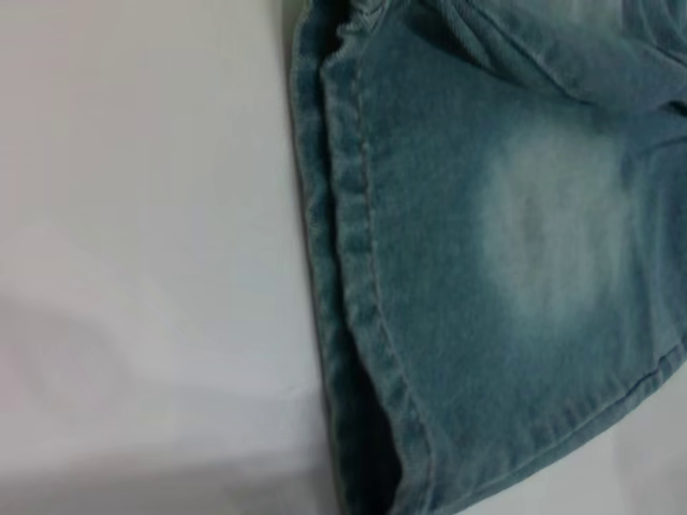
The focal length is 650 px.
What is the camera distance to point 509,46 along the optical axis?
234mm

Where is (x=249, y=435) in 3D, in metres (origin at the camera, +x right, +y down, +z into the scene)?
(-0.022, 0.044, 0.166)

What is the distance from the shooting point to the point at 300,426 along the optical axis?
180 mm

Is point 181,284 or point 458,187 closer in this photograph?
point 181,284

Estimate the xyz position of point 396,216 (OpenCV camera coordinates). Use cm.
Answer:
(1.9, -1.4, 20.8)

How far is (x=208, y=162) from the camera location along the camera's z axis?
0.515ft

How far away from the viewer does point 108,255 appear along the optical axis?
138 millimetres

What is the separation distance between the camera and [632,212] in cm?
37.7

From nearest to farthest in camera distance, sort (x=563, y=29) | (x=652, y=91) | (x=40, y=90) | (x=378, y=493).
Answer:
(x=40, y=90) → (x=378, y=493) → (x=563, y=29) → (x=652, y=91)

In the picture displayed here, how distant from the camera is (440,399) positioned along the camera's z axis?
223mm

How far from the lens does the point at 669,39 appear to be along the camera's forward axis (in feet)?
1.406

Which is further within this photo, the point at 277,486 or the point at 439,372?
the point at 439,372

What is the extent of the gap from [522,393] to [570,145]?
0.404ft

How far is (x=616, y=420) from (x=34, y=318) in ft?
0.990

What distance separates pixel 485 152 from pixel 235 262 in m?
0.130

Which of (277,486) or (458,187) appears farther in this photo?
(458,187)

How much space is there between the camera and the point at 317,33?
17.6 cm

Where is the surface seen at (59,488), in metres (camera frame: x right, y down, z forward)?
(-0.054, 0.045, 0.129)

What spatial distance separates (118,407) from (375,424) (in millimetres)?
85

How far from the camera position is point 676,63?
34.3cm

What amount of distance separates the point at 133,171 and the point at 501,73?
6.35 inches

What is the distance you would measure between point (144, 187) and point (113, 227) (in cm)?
1.2

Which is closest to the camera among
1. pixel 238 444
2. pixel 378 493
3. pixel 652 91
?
pixel 238 444
